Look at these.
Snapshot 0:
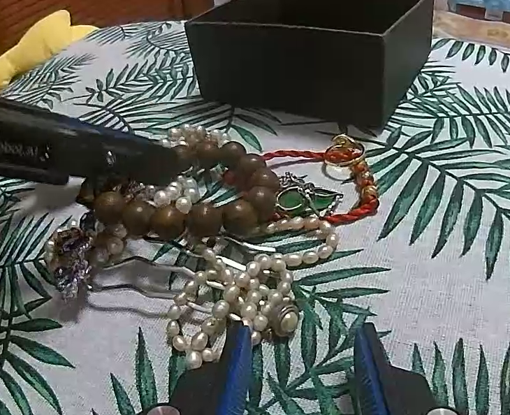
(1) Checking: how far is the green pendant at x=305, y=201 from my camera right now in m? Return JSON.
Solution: {"estimate_m": 0.190}
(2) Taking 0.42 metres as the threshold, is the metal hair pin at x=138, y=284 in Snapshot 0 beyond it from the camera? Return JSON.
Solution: {"estimate": false}
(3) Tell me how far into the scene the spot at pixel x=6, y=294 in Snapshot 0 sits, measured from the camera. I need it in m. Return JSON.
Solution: {"estimate_m": 0.179}
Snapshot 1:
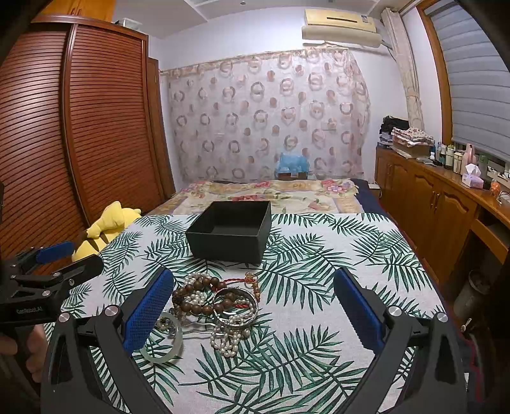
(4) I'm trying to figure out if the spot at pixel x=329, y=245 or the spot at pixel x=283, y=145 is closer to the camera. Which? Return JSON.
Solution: {"estimate": "spot at pixel x=329, y=245"}
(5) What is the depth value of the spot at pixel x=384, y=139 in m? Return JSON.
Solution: {"estimate_m": 1.674}
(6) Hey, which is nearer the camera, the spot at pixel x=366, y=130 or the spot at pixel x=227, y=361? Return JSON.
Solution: {"estimate": "spot at pixel x=227, y=361"}
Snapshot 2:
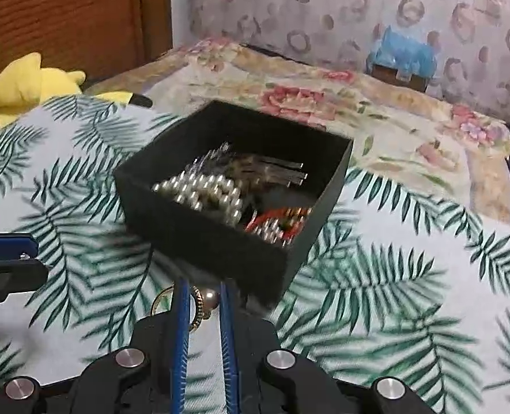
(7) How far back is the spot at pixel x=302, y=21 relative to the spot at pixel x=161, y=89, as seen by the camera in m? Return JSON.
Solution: {"estimate_m": 0.840}
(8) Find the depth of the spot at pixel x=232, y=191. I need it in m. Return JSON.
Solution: {"estimate_m": 0.236}
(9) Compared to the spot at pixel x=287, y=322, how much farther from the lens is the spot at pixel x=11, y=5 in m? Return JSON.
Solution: {"estimate_m": 0.486}
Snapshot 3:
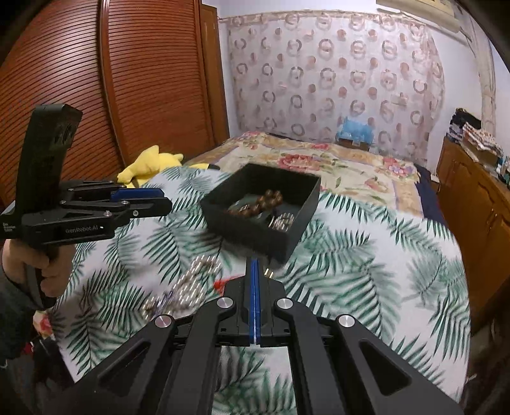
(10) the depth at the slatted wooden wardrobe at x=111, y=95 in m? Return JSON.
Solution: {"estimate_m": 0.619}
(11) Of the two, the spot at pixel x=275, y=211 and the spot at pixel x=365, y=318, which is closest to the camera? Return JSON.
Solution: {"estimate": "spot at pixel x=365, y=318"}
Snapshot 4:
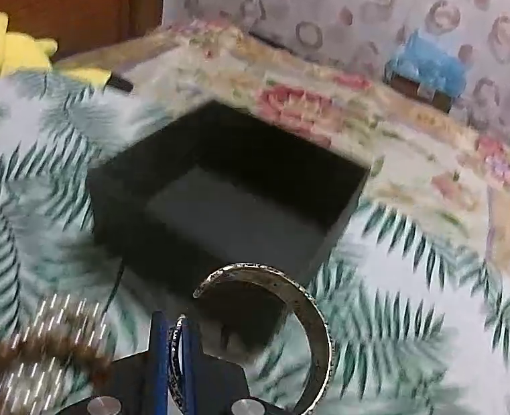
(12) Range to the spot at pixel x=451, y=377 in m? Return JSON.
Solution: {"estimate_m": 0.220}
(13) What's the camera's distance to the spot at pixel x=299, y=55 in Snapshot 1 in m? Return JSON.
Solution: {"estimate_m": 1.549}
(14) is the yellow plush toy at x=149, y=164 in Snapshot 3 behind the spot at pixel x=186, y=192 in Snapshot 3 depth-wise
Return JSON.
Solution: {"estimate": true}
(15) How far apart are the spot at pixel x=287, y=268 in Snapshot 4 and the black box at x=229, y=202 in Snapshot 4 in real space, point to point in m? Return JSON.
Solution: {"estimate_m": 0.067}
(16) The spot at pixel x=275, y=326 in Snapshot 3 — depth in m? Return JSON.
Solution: {"estimate_m": 0.071}
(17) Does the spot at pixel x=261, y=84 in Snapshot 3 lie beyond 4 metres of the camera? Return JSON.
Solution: {"estimate": false}
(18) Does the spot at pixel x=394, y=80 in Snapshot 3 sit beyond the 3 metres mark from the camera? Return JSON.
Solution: {"estimate": false}
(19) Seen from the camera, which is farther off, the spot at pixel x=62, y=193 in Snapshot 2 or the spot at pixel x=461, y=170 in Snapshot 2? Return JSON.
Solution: {"estimate": "spot at pixel x=461, y=170 in Snapshot 2"}
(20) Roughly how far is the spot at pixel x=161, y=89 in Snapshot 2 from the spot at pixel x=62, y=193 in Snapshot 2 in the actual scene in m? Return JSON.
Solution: {"estimate_m": 0.833}
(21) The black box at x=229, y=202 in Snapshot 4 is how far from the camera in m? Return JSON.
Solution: {"estimate_m": 0.296}
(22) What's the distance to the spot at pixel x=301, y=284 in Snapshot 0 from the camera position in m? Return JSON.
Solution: {"estimate_m": 0.160}
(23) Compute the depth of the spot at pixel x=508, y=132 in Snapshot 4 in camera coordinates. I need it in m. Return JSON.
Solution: {"estimate_m": 1.722}
